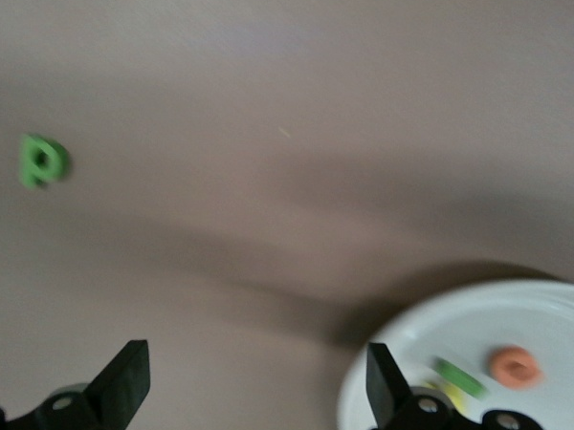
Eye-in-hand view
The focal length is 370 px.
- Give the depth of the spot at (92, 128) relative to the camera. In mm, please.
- It's 219 mm away.
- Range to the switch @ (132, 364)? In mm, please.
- I can't tell, because I don't see any switch.
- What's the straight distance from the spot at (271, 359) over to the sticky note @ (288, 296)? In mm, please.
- I don't see a sticky note.
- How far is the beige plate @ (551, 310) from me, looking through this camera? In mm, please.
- Approximately 210 mm.
